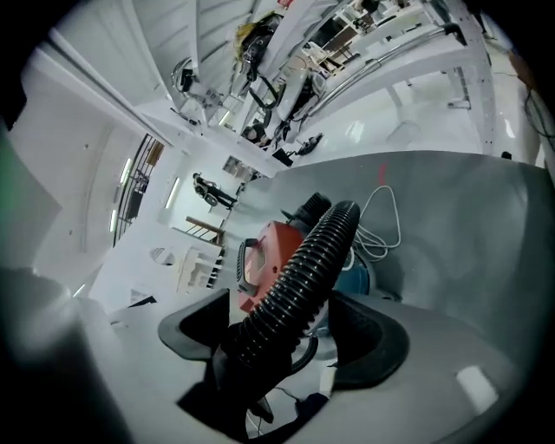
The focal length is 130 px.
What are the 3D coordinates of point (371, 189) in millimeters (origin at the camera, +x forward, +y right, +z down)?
(549, 461, -176)

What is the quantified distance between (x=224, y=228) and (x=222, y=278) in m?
2.453

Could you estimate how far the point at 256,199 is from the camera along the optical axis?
2276 millimetres

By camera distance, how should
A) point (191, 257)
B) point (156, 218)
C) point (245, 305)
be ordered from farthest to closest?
point (156, 218), point (191, 257), point (245, 305)

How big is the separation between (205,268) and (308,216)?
3105 millimetres

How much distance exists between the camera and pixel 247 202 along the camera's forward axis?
280.9cm

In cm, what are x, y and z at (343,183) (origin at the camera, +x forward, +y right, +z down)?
(71.8, 40.0, -25.3)

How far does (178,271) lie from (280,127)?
3195 mm

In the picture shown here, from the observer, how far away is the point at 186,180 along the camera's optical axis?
4.269 metres

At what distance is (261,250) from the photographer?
11.70 inches

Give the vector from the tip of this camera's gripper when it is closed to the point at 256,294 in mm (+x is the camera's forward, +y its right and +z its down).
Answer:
(136, -35, 85)

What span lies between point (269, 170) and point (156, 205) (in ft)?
14.691

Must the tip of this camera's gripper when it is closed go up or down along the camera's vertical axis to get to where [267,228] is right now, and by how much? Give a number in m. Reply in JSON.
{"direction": "up", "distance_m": 0.045}

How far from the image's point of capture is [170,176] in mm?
3901

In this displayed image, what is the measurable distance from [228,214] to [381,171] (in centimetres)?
499.4

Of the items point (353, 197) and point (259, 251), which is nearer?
point (259, 251)

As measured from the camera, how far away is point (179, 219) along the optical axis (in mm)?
4334

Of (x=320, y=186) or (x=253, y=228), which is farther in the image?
(x=253, y=228)

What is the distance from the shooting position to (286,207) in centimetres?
120.6

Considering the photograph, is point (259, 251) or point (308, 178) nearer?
point (259, 251)

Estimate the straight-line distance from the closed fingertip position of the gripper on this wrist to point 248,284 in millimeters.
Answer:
159

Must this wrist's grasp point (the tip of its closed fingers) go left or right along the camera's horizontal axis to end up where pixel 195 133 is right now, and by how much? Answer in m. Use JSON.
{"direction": "left", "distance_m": 1.066}

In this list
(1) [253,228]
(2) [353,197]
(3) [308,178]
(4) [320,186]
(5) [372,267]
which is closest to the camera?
(5) [372,267]

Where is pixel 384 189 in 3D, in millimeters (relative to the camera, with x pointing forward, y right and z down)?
(489, 490, -164)

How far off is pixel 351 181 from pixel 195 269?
10.078 ft

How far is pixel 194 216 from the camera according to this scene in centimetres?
452.7

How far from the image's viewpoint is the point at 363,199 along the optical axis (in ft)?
1.874
